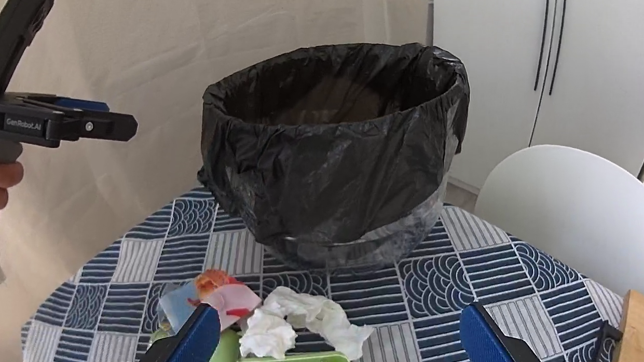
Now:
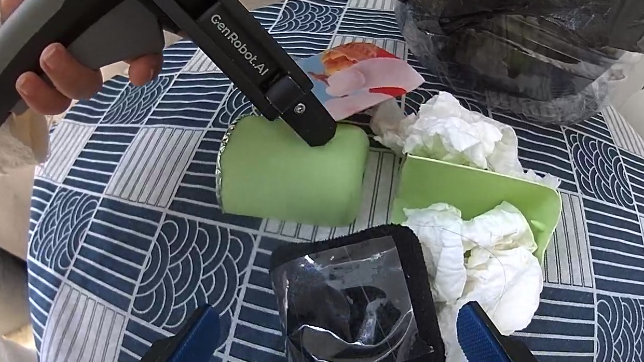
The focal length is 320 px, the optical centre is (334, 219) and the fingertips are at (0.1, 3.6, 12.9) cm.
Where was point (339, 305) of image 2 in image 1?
out of view
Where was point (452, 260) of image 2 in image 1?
out of view
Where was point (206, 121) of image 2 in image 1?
[137, 328]
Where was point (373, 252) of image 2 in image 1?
out of view
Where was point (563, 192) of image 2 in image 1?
[391, 324]
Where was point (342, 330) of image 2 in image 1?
out of view
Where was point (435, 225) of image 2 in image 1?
out of view
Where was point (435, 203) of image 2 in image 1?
out of view
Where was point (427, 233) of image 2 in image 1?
out of view
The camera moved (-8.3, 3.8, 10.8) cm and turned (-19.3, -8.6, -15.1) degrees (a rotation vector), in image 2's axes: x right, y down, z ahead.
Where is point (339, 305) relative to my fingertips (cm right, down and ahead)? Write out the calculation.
Match in image 1: out of view, so can't triangulate
Estimated depth ≈ 11.3 cm
Right of the camera = (x − centre x) × depth ÷ focal length = (339 − 334) × 11.3 ÷ 320 = 0.2 cm
Down from the camera = (y − centre y) × depth ÷ focal length = (305 − 219) × 11.3 ÷ 320 = 3.0 cm
Offset = (right, down, depth) − fingertips = (0.2, 3.0, 11.3) − (0.1, 3.6, 12.9) = (0.1, -0.6, -1.6) cm
Between the fingers? yes
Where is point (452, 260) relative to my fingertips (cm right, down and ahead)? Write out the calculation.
Match in image 1: out of view, so can't triangulate
Estimated depth ≈ 13.1 cm
Right of the camera ≈ 5.1 cm
Down from the camera ≈ 1.8 cm
Offset = (right, down, depth) − fingertips = (5.1, 1.8, 13.1) − (0.1, 3.6, 12.9) = (5.0, -1.8, 0.2) cm
Between the fingers? maybe
